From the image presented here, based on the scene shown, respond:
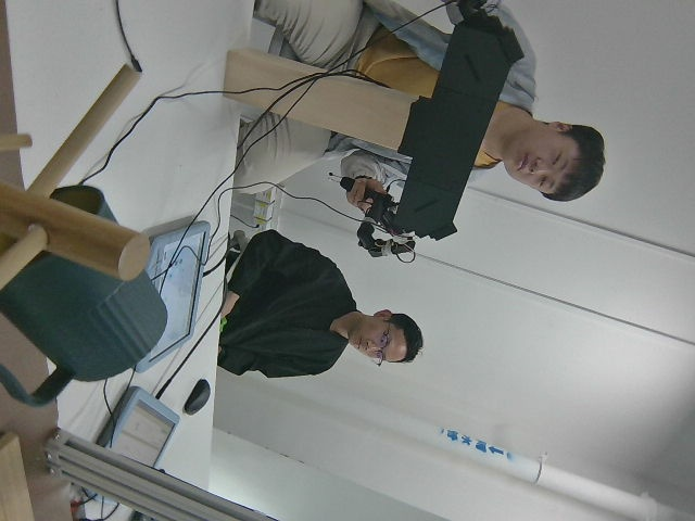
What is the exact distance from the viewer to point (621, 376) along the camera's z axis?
2.545 meters

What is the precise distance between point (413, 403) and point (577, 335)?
99.3cm

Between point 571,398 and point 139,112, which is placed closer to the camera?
point 139,112

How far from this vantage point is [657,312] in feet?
7.768

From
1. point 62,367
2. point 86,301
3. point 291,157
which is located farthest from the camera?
point 291,157

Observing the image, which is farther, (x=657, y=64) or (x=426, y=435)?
(x=426, y=435)

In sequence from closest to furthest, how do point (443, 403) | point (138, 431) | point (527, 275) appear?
point (138, 431) → point (527, 275) → point (443, 403)

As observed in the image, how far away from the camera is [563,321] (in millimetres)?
2508

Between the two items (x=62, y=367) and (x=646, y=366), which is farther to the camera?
(x=646, y=366)

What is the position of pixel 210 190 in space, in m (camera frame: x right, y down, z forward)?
(-0.318, -0.169, 1.166)

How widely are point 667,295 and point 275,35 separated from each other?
207.9cm

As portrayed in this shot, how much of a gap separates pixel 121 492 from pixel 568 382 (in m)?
2.469

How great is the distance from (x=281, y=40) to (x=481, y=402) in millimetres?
2231

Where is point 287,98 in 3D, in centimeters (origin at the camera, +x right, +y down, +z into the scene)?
(-12.4, -33.7, 102.9)

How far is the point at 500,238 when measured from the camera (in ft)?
7.919

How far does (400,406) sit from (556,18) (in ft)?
7.016

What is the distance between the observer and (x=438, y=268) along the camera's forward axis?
2.571 metres

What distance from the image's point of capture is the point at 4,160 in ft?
1.625

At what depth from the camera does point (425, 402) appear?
294.2 centimetres

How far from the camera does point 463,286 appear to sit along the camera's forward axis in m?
2.573

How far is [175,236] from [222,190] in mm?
233

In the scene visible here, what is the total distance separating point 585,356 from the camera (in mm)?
2556

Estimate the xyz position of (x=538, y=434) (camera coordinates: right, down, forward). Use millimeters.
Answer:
(1066, 962, 2833)
